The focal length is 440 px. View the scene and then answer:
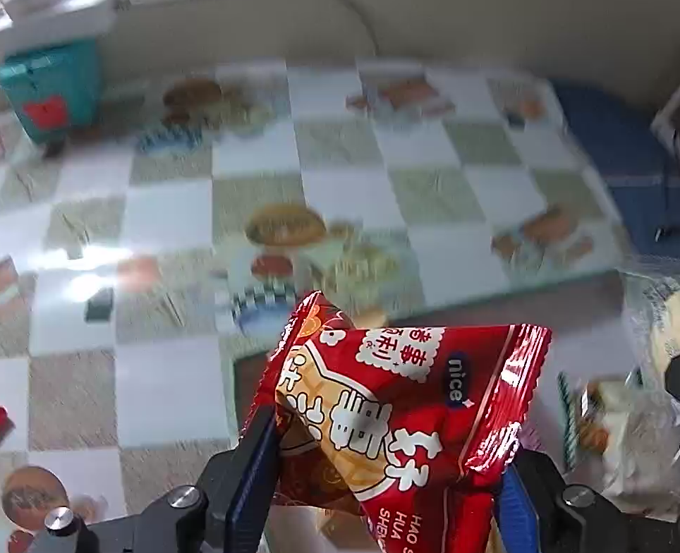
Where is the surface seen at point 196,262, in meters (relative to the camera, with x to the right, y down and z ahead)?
(-0.093, -0.010, 0.271)

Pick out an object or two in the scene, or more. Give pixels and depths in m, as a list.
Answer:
- red snack packet [406, 426]: 0.096 m
- checkered tablecloth [166, 214]: 0.288 m
- teal box [50, 94]: 0.275 m

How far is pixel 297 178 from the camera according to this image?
12.44 inches

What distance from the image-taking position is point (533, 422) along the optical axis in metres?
0.24

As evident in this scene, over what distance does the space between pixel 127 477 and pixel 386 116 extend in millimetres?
338

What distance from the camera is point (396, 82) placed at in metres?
0.38

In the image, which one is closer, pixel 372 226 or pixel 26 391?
pixel 26 391

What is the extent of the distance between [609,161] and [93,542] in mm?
500

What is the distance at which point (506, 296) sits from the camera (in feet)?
0.84

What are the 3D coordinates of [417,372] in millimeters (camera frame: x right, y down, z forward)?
(18, 23, 101)

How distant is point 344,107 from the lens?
0.36m

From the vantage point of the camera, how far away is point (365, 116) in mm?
361

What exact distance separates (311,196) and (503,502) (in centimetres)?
25.6

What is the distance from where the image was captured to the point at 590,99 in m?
0.45

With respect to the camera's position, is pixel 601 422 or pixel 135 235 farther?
pixel 135 235

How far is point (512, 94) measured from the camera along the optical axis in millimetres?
400

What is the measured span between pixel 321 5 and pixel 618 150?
35.4 cm

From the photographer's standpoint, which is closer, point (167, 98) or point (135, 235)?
point (135, 235)
